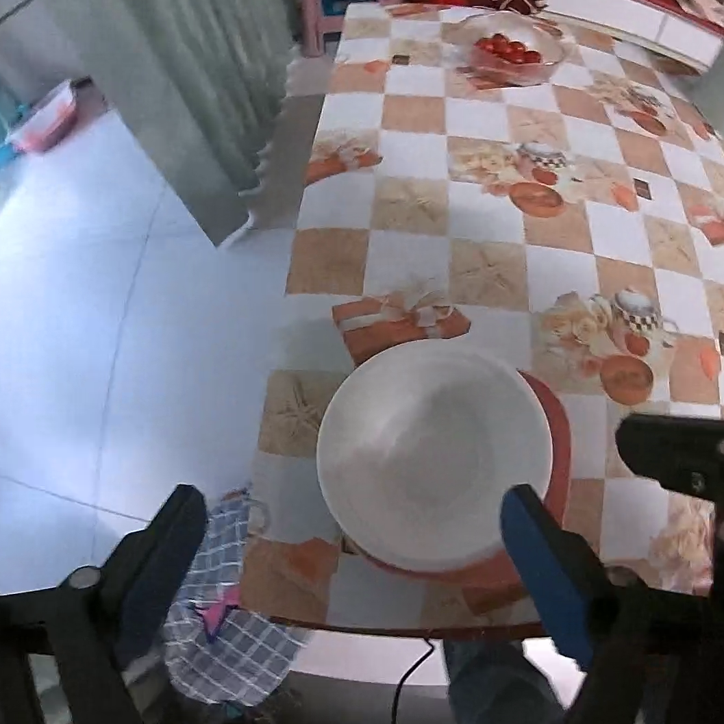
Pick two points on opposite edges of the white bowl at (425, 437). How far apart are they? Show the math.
True size: about 14.3 cm
Opposite edges: (360, 547), (500, 362)
Size in pixels = sqrt((500 - 360)^2 + (547 - 362)^2) = 232 px
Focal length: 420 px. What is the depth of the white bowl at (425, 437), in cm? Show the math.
Distance from the camera = focal length * true size / size in pixels = 420 * 14.3 / 232 = 25.9 cm
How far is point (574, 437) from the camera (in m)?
0.28
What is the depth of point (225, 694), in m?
0.64
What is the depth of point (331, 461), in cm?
26.1
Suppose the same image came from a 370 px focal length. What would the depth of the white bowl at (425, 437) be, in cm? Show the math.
Distance from the camera = focal length * true size / size in pixels = 370 * 14.3 / 232 = 22.8 cm
